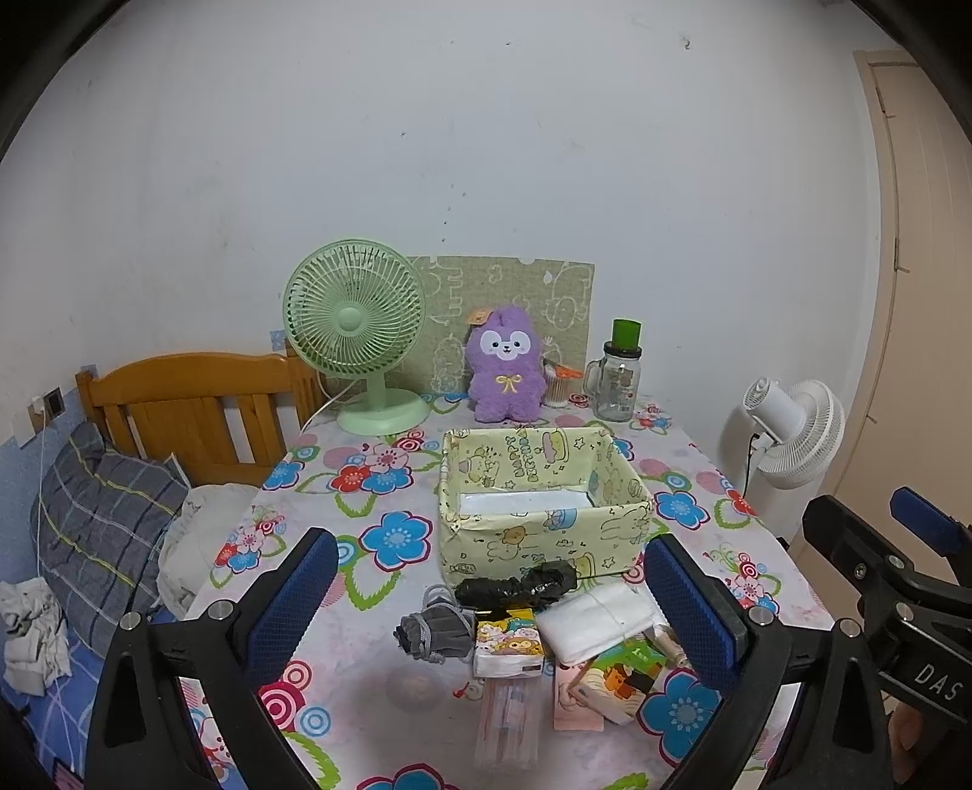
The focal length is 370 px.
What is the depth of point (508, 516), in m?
0.308
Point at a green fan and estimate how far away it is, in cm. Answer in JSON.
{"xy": [352, 300], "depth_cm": 48.1}
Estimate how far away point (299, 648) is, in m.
0.266
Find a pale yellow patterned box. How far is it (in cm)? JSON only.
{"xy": [602, 538], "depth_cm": 33.0}
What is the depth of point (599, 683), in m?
0.221
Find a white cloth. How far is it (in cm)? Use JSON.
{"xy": [585, 623], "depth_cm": 27.0}
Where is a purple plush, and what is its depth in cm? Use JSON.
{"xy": [508, 385], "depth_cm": 65.9}
